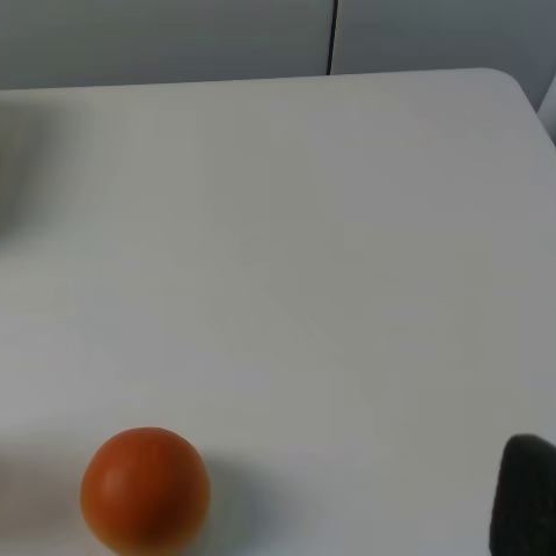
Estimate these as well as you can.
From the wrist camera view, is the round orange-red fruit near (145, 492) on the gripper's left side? yes
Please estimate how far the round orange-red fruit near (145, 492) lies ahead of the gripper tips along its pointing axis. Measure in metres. 0.169
